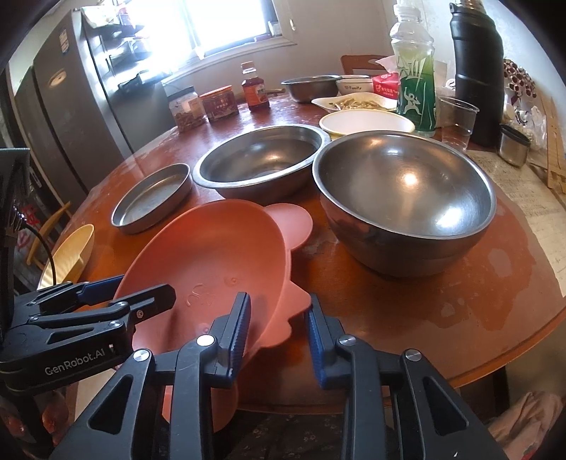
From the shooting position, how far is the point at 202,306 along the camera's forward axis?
147mm

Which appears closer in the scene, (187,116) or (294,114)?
(294,114)

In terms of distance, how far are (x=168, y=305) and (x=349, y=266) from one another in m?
0.131

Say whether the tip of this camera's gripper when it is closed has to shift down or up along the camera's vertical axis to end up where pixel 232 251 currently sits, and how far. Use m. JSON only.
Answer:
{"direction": "up", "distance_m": 0.029}

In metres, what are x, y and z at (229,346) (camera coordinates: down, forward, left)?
(0.041, 0.077, 0.019)

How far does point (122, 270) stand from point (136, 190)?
0.554 feet

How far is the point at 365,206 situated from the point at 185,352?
133mm

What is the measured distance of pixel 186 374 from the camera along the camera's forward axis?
58 millimetres

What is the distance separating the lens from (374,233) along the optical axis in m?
0.089

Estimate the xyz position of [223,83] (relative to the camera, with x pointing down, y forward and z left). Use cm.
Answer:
(-104.7, 112.7, 36.6)

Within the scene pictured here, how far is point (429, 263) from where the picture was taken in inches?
3.46

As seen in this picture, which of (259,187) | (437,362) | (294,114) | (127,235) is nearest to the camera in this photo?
(437,362)

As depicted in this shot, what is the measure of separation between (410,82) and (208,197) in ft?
1.074

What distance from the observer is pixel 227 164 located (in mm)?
253

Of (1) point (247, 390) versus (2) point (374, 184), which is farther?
(2) point (374, 184)

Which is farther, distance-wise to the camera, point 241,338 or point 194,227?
point 194,227

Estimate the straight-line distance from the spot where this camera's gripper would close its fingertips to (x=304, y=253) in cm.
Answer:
4.7

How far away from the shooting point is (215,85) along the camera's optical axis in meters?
1.135

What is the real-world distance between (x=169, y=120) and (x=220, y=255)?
1.496m

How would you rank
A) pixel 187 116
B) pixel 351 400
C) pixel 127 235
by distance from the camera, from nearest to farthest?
pixel 351 400, pixel 127 235, pixel 187 116

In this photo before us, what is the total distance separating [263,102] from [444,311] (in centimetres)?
61.6

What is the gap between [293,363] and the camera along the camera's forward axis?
0.111m

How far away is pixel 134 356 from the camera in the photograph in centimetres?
6.1

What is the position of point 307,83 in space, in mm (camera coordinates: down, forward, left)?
(-395, 437, -70)

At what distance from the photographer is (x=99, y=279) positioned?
197 mm

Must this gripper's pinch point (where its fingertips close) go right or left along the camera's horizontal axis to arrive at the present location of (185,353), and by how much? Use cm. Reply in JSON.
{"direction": "left", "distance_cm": 3.6}

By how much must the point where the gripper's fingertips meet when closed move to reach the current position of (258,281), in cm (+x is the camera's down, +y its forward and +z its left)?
(-1.0, 1.7, 1.6)
